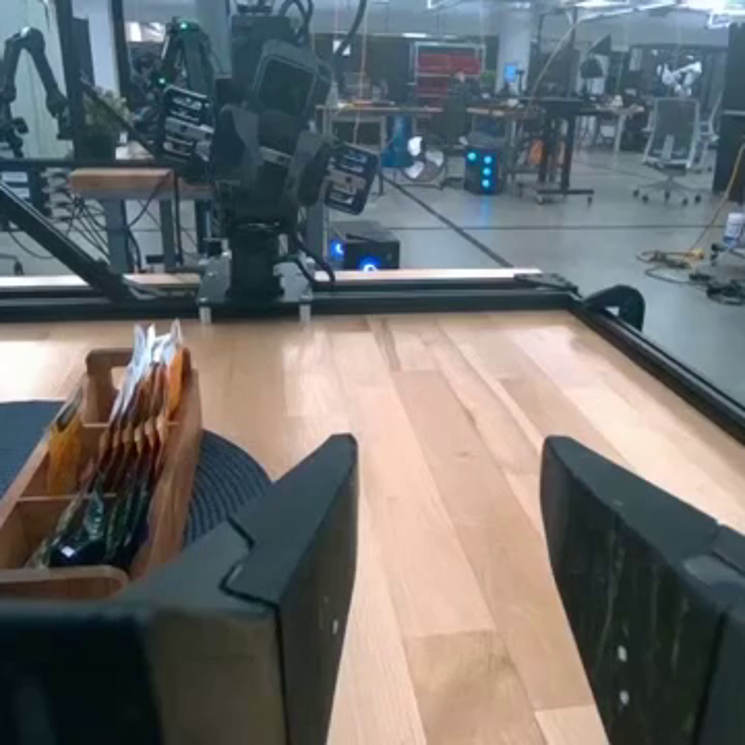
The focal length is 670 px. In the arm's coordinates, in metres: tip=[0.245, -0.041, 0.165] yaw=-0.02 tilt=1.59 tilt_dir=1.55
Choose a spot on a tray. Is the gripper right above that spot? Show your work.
Tray: pixel (102, 487)
Where the gripper would land: below the picture
Error right in the picture ≈ -0.144 m
Error up in the picture ≈ 0.190 m
Picture right, in the arm's axes = (cos(yaw), sin(yaw)) = (cos(-0.02), sin(-0.02)) = (1.000, -0.020)
Picture up, in the arm's axes = (-sin(yaw), cos(yaw)) = (0.020, 1.000)
Move = error right · picture right + error up · picture up = -0.144 · (1.000, -0.020) + 0.190 · (0.020, 1.000) = (-0.140, 0.193) m
Goal = tip + move = (0.245, -0.041) + (-0.140, 0.193) = (0.105, 0.152) m
Distance to move = √((-0.140)² + 0.193²) = 0.238 m
Lined up (within 0.02 m)? 0.238 ≥ 0.02, so no
